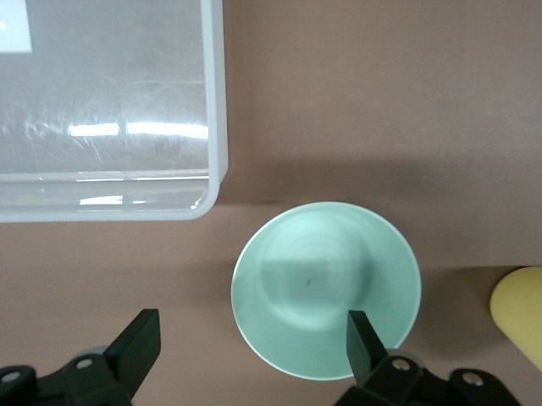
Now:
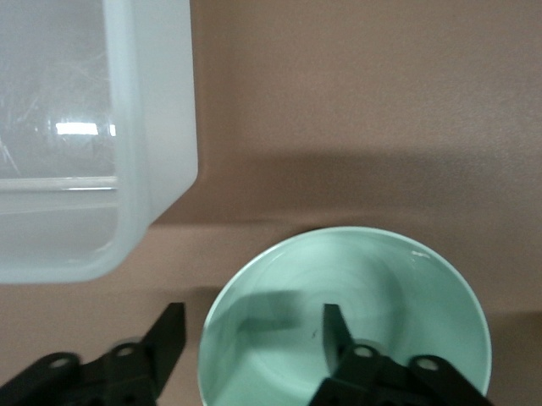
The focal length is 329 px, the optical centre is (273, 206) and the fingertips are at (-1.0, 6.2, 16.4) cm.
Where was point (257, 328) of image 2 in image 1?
[269, 277]
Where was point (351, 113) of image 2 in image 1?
[334, 127]
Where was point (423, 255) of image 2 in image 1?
[381, 223]
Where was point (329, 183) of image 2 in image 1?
[319, 176]
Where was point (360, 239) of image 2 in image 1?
[339, 213]
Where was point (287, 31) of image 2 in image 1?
[290, 71]
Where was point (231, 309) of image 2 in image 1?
[251, 261]
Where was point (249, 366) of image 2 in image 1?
[263, 305]
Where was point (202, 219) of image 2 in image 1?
[230, 200]
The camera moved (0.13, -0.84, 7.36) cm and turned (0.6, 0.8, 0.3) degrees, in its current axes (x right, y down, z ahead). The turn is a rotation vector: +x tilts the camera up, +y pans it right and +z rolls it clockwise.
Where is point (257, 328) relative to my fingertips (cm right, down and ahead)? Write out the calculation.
In image 1: (269, 277)
Lens distortion: small
Without the rotation = (269, 277) rotated by (-0.6, -0.8, -0.3) degrees = (265, 281)
Parallax in y = 281 - 328 = -47 px
Pixels from centre = 281 - 206 = 75 px
Depth = (focal length * move down - pixels from centre * move ahead) / parallax = (329 * (-0.84) - 75 * 7.36) / (-47) = (-276.36 - 552) / (-47) = -828.36 / (-47) = 17.6 cm
Right of the camera = (x - centre x) * depth / focal length = (257 - 273) * 17.6 / 329 = -0.9 cm
Down from the camera = (y - centre y) * depth / focal length = (328 - 206) * 17.6 / 329 = 6.5 cm
Offset = (right, down, depth) - fingertips = (-0.9, 6.5, 17.6) - (-1.0, 6.2, 16.4) = (0.1, 0.3, 1.2) cm
Is that point where the fingertips would close? maybe
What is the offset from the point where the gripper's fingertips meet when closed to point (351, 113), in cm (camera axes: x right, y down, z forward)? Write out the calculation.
In image 1: (334, 127)
Lens distortion: small
Without the rotation = (334, 127) rotated by (-0.6, -0.8, -0.3) degrees = (329, 131)
Parallax in x = 329 - 351 = -22 px
Pixels from centre = 329 - 273 = 56 px
Depth = (focal length * move right - pixels from centre * move ahead) / parallax = (329 * 0.13 - 56 * 7.36) / (-22) = (42.77 - 412.16) / (-22) = -369.39 / (-22) = 16.8 cm
Right of the camera = (x - centre x) * depth / focal length = (351 - 273) * 16.8 / 329 = 4.0 cm
Down from the camera = (y - centre y) * depth / focal length = (113 - 206) * 16.8 / 329 = -4.7 cm
Offset = (right, down, depth) - fingertips = (4.0, -4.7, 16.8) - (-1.0, 6.2, 16.4) = (5.0, -10.9, 0.4) cm
Is that point where the fingertips would close? no
